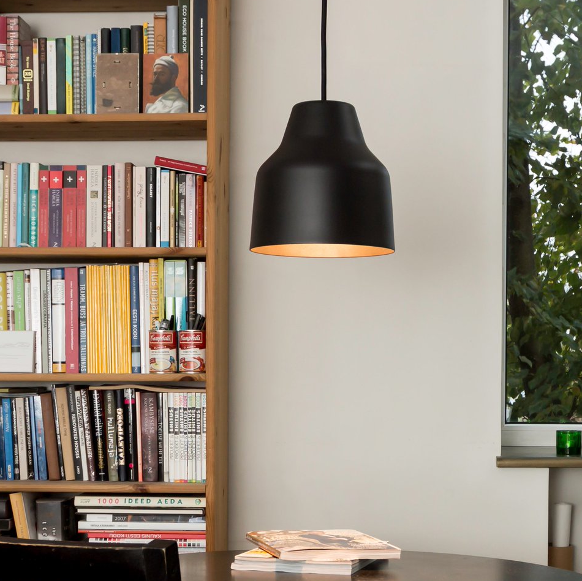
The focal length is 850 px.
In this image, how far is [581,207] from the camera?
2790 millimetres

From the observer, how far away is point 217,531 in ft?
7.49

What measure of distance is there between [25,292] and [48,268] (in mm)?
126

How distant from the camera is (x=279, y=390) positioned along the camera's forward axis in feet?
8.36

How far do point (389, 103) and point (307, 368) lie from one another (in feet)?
2.75

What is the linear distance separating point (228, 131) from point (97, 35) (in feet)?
1.51

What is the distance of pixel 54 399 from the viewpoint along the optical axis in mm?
2359

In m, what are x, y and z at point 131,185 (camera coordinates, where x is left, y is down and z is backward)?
(0.45, -0.29, -2.35)

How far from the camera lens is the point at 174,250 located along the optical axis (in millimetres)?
2277

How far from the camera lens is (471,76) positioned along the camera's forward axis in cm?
255

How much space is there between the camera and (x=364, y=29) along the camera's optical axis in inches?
101

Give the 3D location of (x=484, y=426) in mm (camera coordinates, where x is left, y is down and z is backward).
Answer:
(-572, 401, -2529)

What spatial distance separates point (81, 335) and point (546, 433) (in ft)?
4.89

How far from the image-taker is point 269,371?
2.55m

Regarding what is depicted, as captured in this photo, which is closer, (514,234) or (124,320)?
(124,320)

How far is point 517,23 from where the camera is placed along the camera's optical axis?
2.82 meters

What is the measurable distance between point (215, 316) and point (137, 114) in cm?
60

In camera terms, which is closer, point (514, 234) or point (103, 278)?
point (103, 278)

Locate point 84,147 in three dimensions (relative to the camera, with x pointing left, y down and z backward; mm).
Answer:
(631, -437, -2572)

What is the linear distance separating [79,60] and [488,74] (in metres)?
1.20
